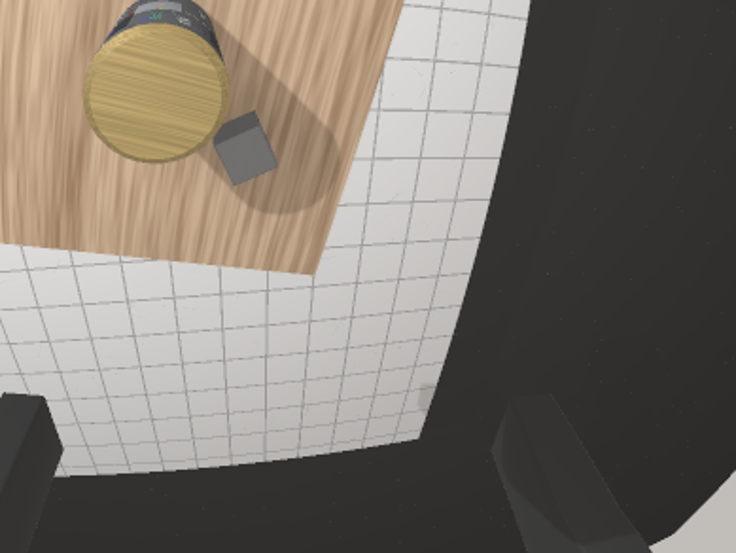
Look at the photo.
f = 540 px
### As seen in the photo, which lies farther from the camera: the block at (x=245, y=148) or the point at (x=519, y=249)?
It would be the point at (x=519, y=249).

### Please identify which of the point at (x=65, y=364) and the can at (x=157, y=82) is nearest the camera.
Closer: the can at (x=157, y=82)

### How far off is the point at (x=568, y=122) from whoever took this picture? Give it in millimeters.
Its depth is about 1230 mm.

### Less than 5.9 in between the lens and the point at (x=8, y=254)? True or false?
False

